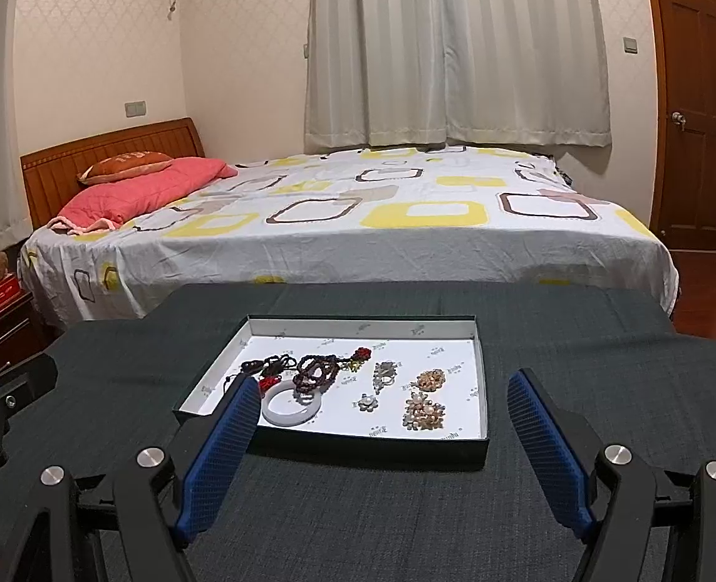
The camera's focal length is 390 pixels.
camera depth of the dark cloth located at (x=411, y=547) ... 249 millimeters.
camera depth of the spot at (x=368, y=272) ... 738 millimeters.
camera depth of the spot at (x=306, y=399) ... 423 millimeters.
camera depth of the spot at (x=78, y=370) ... 504 millimeters.
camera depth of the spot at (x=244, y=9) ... 1808 millimeters.
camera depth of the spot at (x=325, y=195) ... 1091 millimeters.
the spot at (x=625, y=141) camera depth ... 1627 millimeters.
